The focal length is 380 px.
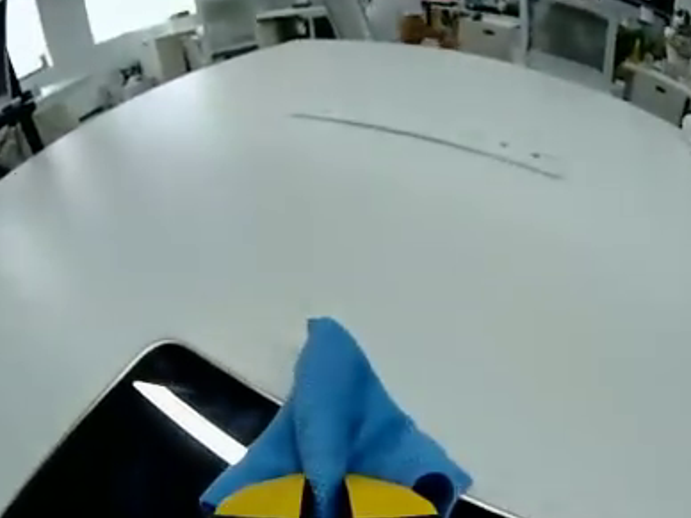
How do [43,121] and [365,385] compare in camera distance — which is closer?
[365,385]

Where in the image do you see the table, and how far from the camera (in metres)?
(517, 266), 0.211 metres

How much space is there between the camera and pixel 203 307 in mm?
191

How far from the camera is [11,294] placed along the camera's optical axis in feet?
0.683

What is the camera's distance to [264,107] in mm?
451

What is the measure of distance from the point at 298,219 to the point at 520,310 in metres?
0.150

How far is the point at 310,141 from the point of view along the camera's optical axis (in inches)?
13.82

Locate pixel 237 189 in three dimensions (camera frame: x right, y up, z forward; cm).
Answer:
(-8.3, 5.6, 28.6)

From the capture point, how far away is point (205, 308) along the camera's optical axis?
19.0cm

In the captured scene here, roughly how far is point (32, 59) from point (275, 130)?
481.5 cm

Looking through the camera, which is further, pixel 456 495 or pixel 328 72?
pixel 328 72

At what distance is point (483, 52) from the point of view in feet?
6.922

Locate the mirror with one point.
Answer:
(107, 488)

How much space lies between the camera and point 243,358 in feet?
0.545

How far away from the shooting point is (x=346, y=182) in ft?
0.936

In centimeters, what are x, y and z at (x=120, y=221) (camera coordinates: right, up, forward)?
(-18.1, 3.6, 26.7)

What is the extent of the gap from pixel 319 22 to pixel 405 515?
408.4 centimetres

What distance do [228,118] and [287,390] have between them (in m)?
0.384

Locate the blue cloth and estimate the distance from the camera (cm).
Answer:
(339,408), 11.2 cm

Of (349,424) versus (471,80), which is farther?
(471,80)
